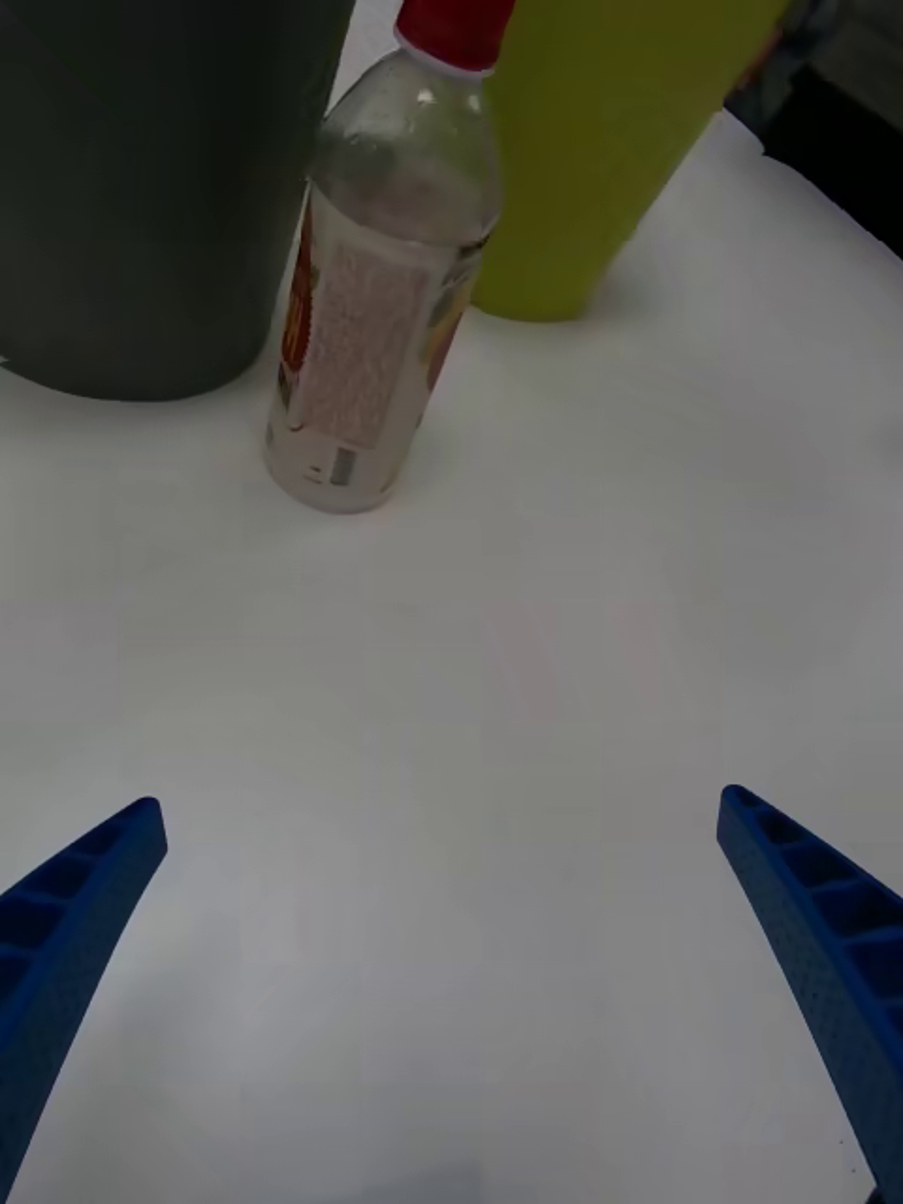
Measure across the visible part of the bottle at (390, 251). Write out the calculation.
True size ≈ 6.4 cm
Edges: (302, 236), (478, 266)
Size in the image = √((478 - 302)² + (266 - 236)²) = 179 px
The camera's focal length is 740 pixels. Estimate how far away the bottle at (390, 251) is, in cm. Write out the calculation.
Depth = focal length · true size / size in the image = 740 · 6.4 / 179 = 26.5 cm
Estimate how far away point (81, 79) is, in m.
0.227
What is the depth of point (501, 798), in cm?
29.3
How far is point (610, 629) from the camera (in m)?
0.357
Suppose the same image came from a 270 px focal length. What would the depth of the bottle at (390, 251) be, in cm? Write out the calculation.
Depth = focal length · true size / size in the image = 270 · 6.4 / 179 = 9.7 cm
